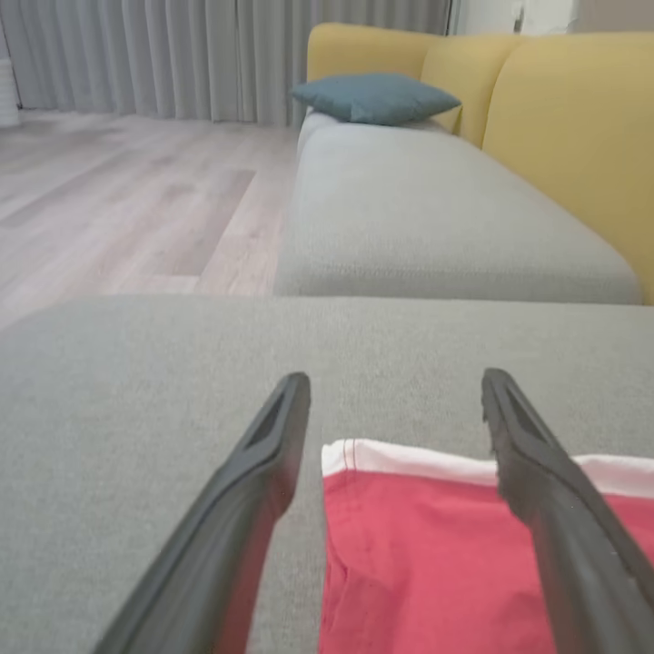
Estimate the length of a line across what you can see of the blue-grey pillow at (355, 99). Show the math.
True size ≈ 60.4 cm
Edges: (297, 99), (457, 99)
Size in the image = 457 - 297 = 160 px
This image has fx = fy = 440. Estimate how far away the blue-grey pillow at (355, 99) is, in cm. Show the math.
Depth = focal length × true size / size in the image = 440 × 60.4 / 160 = 166.1 cm
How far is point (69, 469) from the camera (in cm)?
24.4
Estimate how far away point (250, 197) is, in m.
1.852
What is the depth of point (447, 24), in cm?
309.2
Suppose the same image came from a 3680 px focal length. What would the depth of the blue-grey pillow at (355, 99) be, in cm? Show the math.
Depth = focal length × true size / size in the image = 3680 × 60.4 / 160 = 1389.2 cm
